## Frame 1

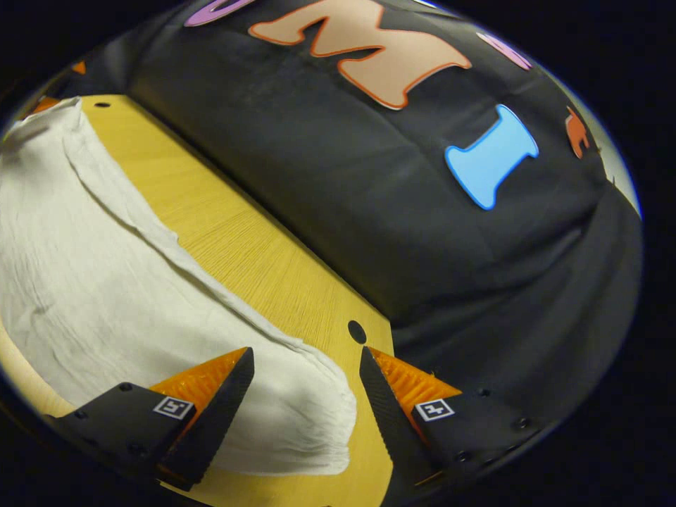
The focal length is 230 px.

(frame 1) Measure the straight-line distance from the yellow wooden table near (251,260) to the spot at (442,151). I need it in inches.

16.1

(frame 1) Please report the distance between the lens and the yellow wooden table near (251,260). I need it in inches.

12.7

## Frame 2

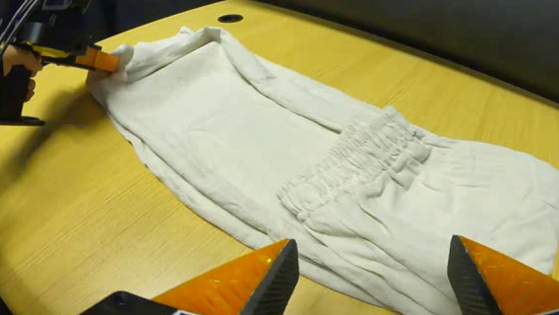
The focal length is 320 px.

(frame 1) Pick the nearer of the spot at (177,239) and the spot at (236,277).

spot at (177,239)

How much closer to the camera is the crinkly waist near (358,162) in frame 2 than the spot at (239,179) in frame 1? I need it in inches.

6.8

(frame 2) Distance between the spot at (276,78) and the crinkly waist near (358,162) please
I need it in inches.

8.6

